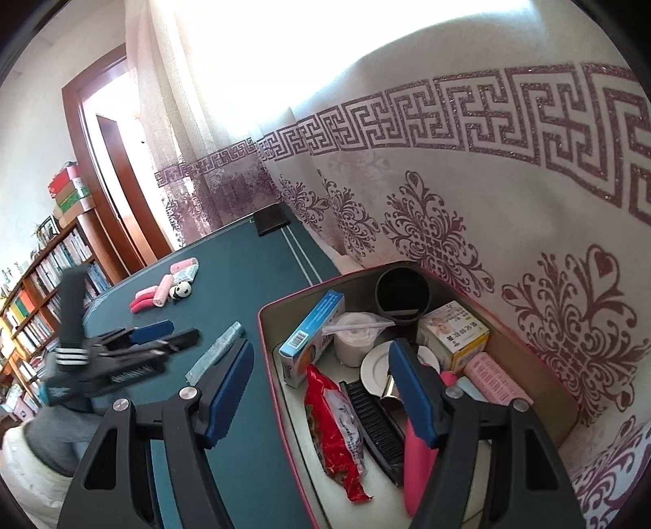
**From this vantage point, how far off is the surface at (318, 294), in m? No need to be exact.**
0.26

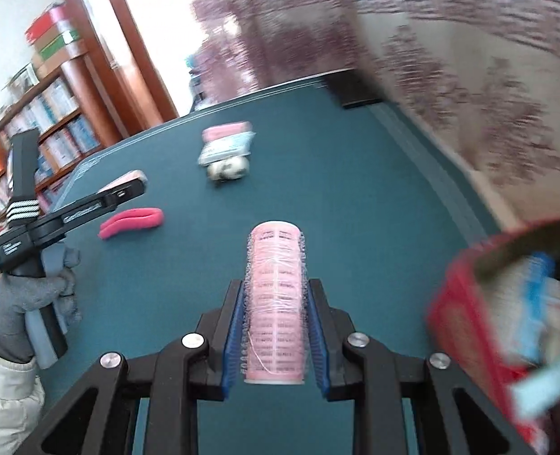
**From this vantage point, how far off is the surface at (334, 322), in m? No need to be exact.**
0.09

